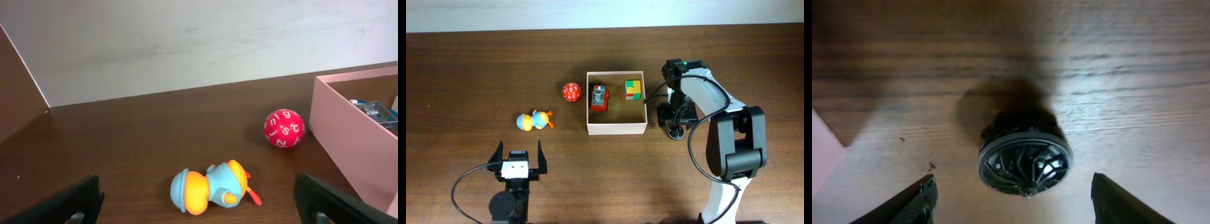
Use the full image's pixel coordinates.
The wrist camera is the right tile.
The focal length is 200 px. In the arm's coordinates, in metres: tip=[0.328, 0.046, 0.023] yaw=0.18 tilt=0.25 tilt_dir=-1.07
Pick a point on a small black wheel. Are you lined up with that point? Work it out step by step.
Small black wheel: pixel (1023, 158)
Where the gripper would land: (1007, 170)
Gap right in the picture ~ 0.008 m
Gap up in the picture ~ 0.008 m
Picture right, in the arm's axes = (cos(yaw), sin(yaw)) = (cos(0.18), sin(0.18)) = (0.984, 0.179)
Picture up, in the arm's axes = (-sin(yaw), cos(yaw)) = (-0.179, 0.984)
Move = gap right * picture right + gap up * picture up = 0.008 * (0.984, 0.179) + 0.008 * (-0.179, 0.984) = (0.006, 0.009) m
Target = tip + move = (0.328, 0.046) + (0.006, 0.009) = (0.334, 0.055) m
Distance to move = sqrt(0.006**2 + 0.009**2) = 0.011 m
Lined up (within 0.02 m)? 0.011 < 0.02, so yes
